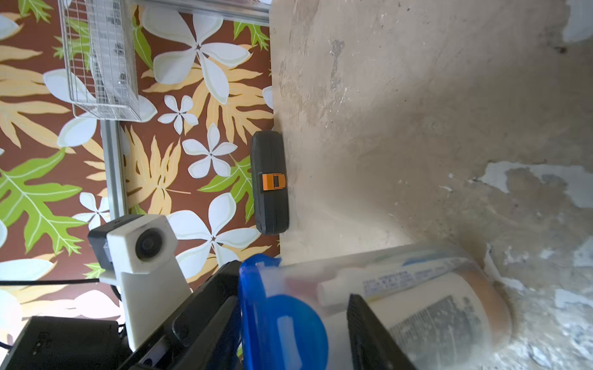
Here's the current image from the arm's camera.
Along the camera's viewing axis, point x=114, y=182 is 20 inches out.
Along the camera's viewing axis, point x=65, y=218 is 20 inches out.
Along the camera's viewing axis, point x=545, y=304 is 4 inches out.
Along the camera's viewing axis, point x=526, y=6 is 4 inches out.
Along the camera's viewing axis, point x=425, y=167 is 7 inches out.
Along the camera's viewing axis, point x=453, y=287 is 5 inches out.
